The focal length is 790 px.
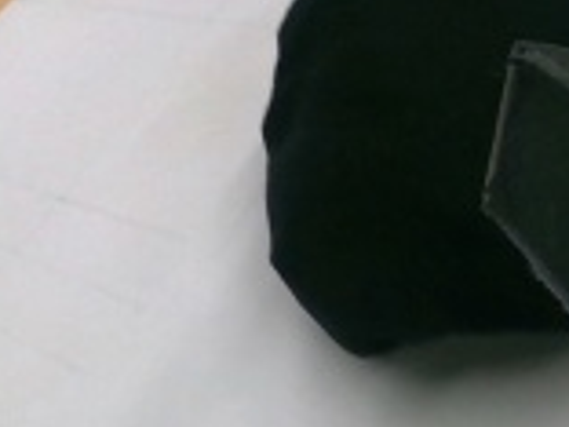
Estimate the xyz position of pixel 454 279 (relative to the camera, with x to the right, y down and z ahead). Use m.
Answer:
(0.040, 0.016, 0.205)

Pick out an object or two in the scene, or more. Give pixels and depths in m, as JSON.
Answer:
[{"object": "black cloth", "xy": [421, 125], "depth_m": 0.204}]

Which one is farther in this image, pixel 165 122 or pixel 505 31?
pixel 165 122

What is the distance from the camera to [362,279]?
210 millimetres

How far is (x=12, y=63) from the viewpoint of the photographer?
1.349ft

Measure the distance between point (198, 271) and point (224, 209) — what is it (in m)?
0.03

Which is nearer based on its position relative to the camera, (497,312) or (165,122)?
(497,312)

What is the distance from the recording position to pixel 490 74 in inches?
8.17

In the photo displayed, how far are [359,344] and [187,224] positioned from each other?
0.10 m

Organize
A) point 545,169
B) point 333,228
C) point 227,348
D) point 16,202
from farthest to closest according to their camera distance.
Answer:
point 16,202, point 227,348, point 333,228, point 545,169

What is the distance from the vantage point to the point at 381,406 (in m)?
0.24

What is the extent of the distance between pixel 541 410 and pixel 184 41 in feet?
0.77

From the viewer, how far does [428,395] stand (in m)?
0.24

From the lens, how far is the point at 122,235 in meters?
0.30

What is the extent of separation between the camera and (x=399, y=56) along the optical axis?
0.21 meters

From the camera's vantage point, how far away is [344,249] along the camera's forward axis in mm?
209

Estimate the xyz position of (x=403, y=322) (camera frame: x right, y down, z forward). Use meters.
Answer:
(0.029, 0.028, 0.215)

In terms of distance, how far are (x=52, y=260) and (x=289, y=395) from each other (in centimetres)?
11.6
